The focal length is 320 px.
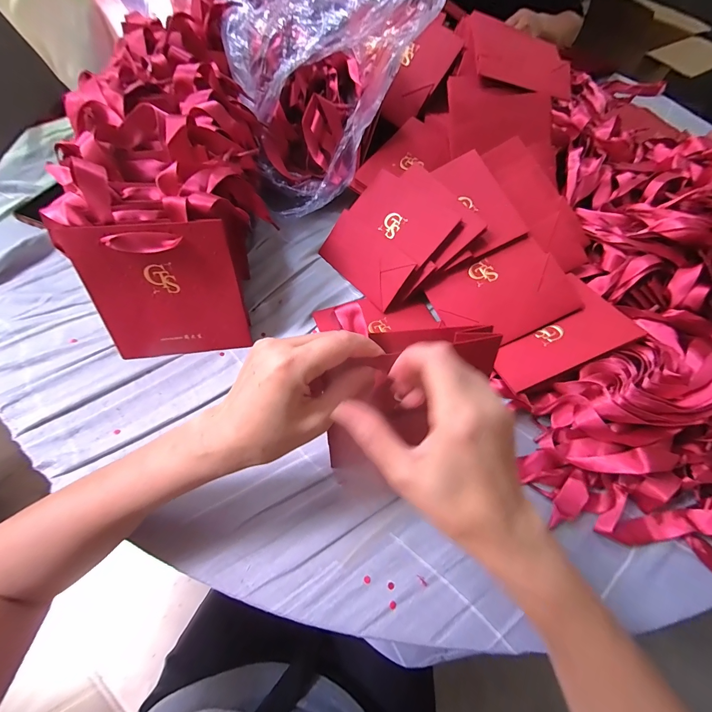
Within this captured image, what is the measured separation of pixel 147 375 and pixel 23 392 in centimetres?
11.6

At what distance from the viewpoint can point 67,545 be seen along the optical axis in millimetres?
212

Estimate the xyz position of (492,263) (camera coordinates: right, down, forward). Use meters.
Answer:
(0.164, -0.111, 0.382)

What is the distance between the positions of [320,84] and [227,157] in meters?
0.245

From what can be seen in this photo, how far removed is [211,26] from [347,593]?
0.669 metres

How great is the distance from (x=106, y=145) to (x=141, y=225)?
104 mm

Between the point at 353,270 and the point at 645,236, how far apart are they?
34.4 centimetres

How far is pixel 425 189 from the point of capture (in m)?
0.408

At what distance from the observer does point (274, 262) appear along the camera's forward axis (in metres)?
0.441

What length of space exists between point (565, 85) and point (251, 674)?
0.831 m

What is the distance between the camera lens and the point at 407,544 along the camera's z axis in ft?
0.921

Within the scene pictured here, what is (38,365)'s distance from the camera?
0.346 metres

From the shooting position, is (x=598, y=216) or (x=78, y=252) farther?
(x=598, y=216)

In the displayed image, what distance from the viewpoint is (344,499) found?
0.296m

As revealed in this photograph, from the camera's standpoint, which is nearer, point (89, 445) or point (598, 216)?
point (89, 445)

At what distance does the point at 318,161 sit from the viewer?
1.519 ft

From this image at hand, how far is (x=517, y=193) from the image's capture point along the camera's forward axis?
0.386 m

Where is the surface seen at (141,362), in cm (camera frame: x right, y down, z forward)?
(-23.9, 0.7, 35.3)

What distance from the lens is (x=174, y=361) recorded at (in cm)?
35.7

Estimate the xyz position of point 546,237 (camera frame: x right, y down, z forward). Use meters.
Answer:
(0.227, -0.141, 0.379)

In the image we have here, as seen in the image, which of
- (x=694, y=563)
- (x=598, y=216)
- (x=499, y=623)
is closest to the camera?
(x=499, y=623)

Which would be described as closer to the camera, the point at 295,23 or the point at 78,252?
the point at 78,252

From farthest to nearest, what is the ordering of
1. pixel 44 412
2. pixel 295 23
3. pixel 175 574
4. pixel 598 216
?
pixel 175 574 > pixel 598 216 > pixel 295 23 > pixel 44 412
